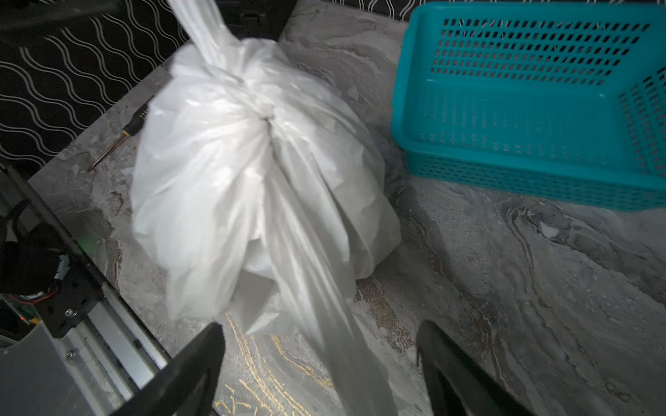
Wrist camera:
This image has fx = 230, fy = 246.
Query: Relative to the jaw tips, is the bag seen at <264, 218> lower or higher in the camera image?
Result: Higher
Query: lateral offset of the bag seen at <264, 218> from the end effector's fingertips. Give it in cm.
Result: Left by 2.6 cm
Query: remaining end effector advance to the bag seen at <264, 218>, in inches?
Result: About 1.0 in
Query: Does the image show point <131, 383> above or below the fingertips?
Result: Below
